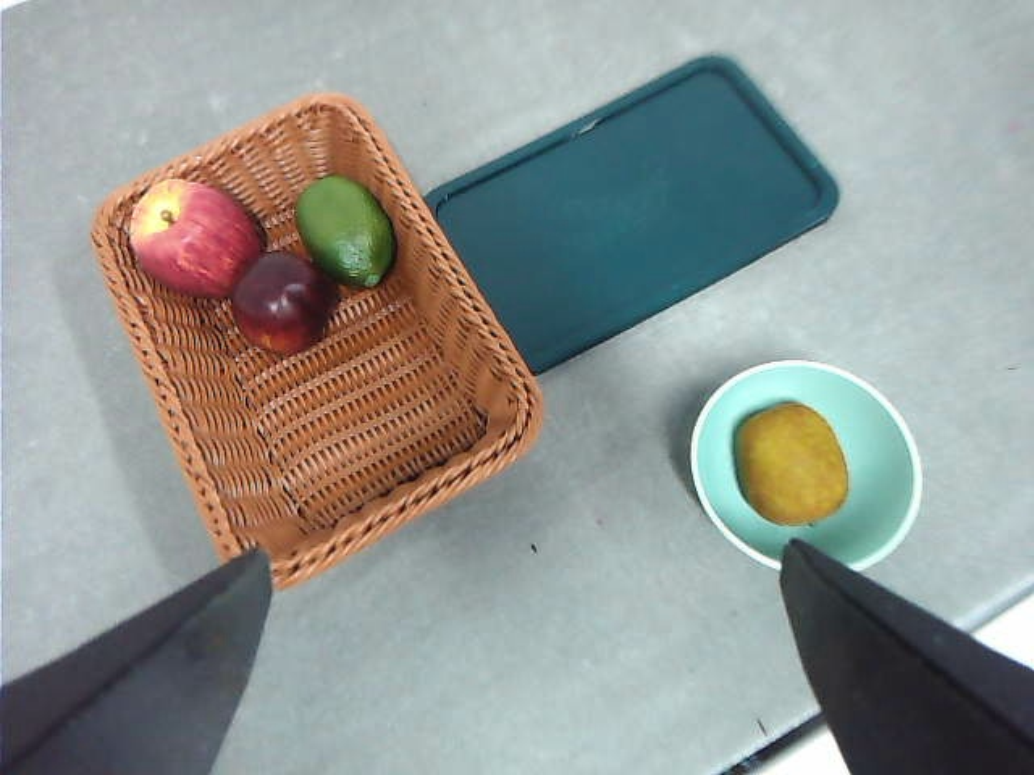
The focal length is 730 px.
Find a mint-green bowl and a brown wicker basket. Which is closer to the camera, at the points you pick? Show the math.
Mint-green bowl: pixel (866, 528), depth ≈ 41.2 cm
Brown wicker basket: pixel (314, 451), depth ≈ 47.0 cm
Depths: 41.2 < 47.0
Closer: mint-green bowl
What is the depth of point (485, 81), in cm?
58.1
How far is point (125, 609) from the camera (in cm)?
45.3
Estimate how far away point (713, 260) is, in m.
0.508
